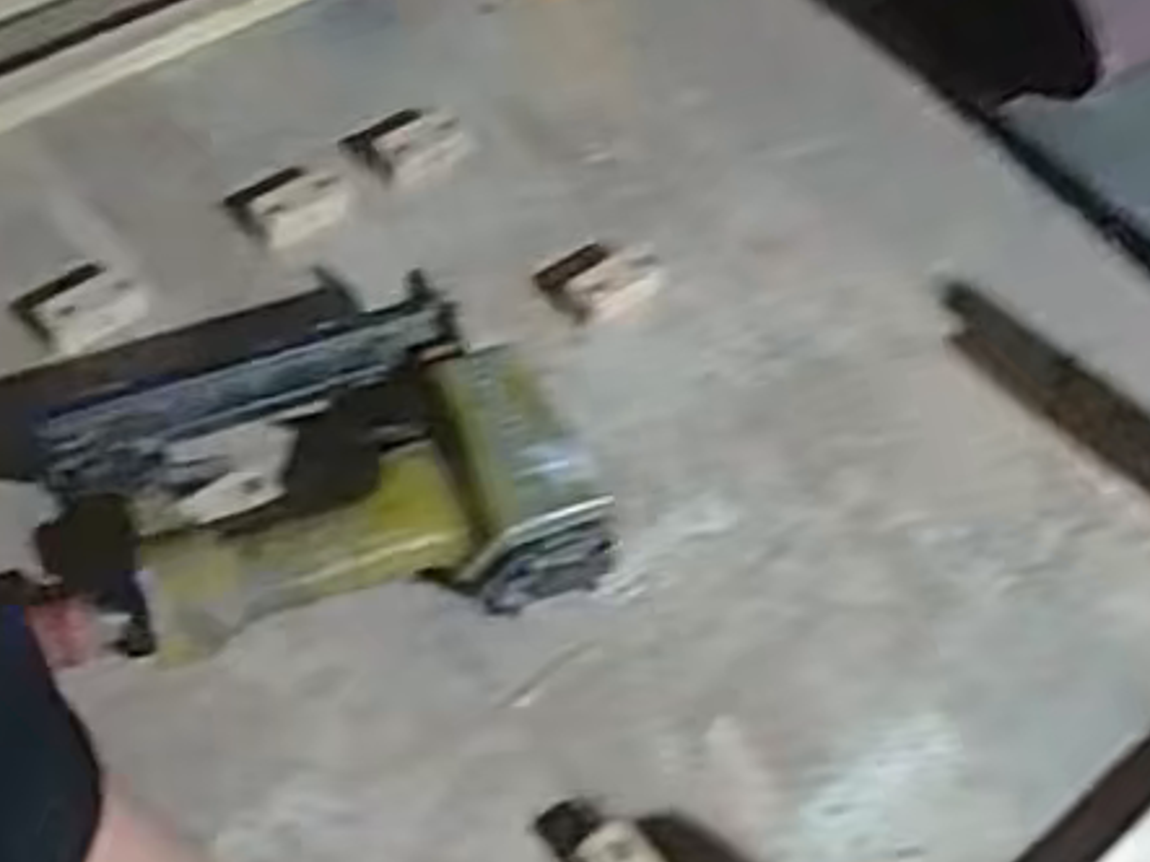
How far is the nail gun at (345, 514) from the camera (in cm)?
64.1
